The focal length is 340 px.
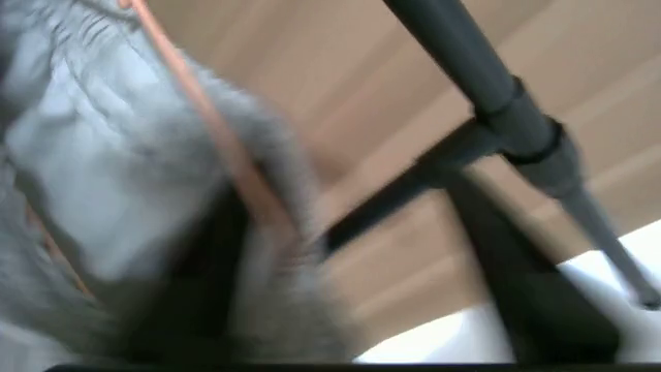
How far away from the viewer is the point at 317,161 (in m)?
0.568

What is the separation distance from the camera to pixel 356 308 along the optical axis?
102.3cm

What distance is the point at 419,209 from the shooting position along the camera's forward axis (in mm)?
717
